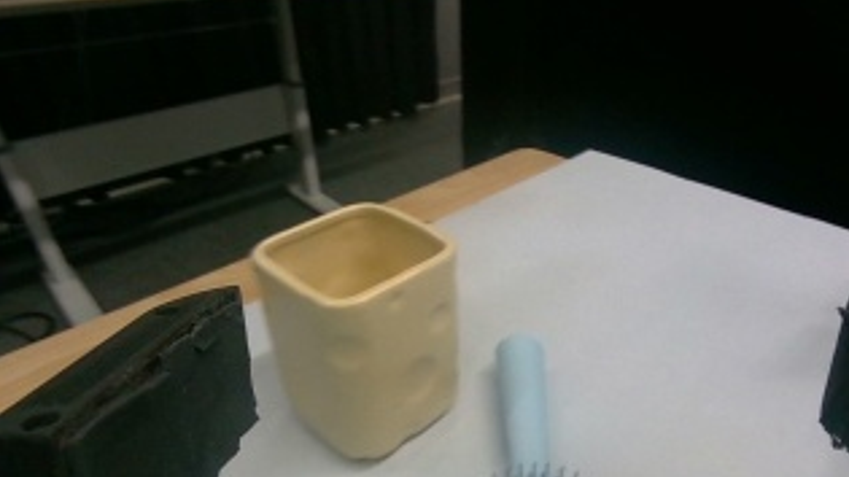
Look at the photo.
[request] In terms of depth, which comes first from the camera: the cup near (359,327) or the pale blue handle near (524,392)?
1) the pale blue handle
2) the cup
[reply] 2
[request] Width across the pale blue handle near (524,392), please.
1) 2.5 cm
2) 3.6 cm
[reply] 1
